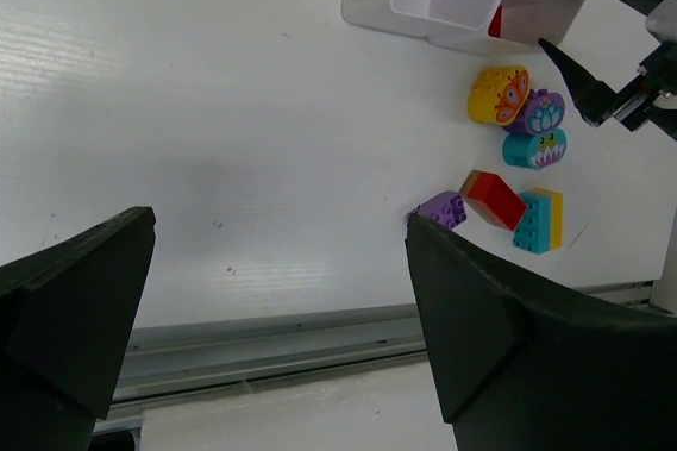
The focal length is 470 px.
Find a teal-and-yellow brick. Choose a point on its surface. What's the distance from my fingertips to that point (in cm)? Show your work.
Where the fingertips would meet: pixel (277, 221), depth ≈ 14.9 cm
Teal-and-yellow brick: pixel (538, 233), depth ≈ 50.6 cm
Forward = object depth − fingertip depth = 50.6 − 14.9 = 35.7 cm
Right of the fingertips ≈ 27.0 cm
Down from the fingertips ≈ 5.3 cm
Straight-line distance = √(forward² + right² + down²) = √(35.7² + 27.0² + 5.3²) = 45.1 cm
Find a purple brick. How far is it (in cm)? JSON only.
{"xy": [540, 114], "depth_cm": 47.6}
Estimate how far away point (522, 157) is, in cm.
48.4
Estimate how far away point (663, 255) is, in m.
0.696
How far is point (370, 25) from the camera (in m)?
0.397
